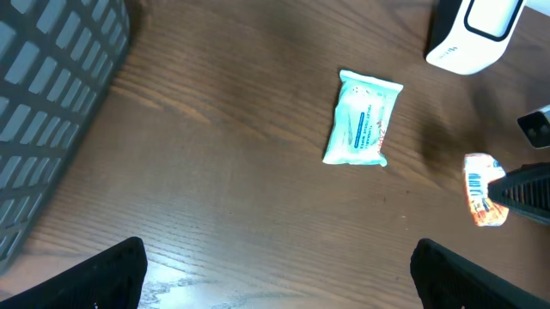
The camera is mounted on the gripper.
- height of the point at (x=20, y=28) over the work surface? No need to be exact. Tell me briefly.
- Its height is 185 mm.
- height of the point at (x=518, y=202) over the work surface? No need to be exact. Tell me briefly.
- Its height is 129 mm.
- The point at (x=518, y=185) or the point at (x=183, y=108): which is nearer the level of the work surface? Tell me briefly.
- The point at (x=183, y=108) is lower.
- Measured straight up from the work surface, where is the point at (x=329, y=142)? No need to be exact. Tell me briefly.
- Its height is 15 mm.
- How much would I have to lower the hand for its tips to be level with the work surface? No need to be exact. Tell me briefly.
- The tips are 261 mm up.
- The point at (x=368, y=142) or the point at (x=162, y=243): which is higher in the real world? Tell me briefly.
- The point at (x=368, y=142) is higher.
